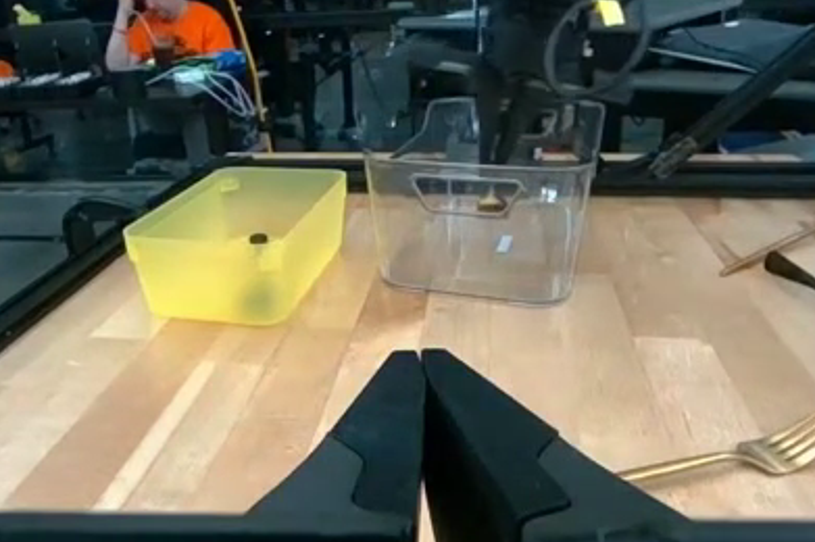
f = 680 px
**Question:** Estimate how far the gold fork at (778, 453) sits to the left or right of the gripper tips. Answer in inches. Number only. Use signs: + is right.
**Answer:** +8.0

**Question:** Please report the up or down distance, in the wrist camera image, between the gripper's pointing line and the gold fork at (778, 453). Answer in inches. Number only. Use signs: + is down.
**Answer:** +5.9

**Question:** how far is the gold fork at (778, 453) in front of gripper along the direction its pointing
Answer in inches. Number only.
**Answer:** 7.3

**Question:** How far must the fingertips go to be at the yellow tray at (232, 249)? Answer in inches. Number only.
**Answer:** 14.6

